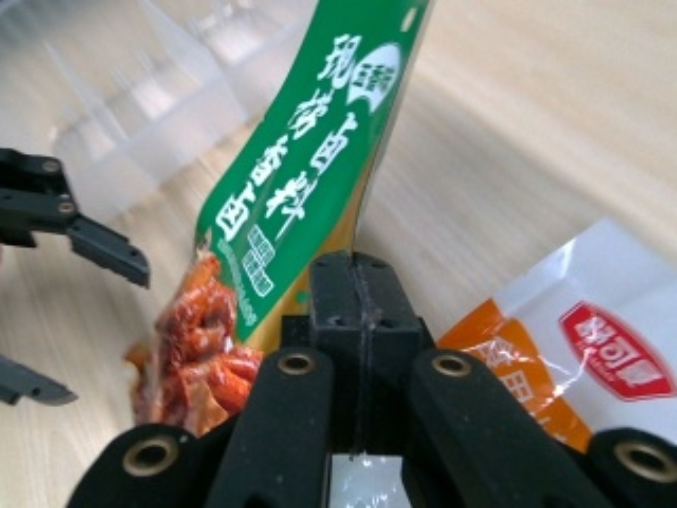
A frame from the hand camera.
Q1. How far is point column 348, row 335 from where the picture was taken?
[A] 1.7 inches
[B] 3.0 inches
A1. B

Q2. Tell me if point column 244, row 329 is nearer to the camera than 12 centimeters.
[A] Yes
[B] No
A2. B

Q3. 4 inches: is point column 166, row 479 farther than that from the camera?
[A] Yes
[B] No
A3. B

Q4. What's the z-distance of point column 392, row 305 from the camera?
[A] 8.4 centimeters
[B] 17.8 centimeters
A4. A

